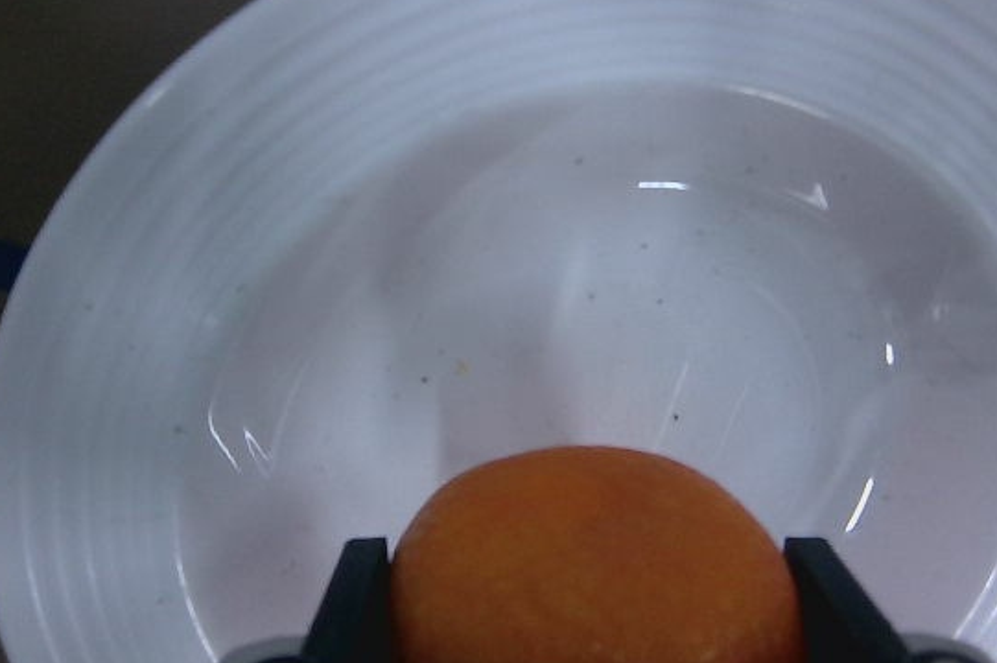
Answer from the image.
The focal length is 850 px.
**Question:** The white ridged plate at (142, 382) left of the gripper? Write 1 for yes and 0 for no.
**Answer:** 1

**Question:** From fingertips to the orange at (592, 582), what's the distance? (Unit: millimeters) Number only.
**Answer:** 40

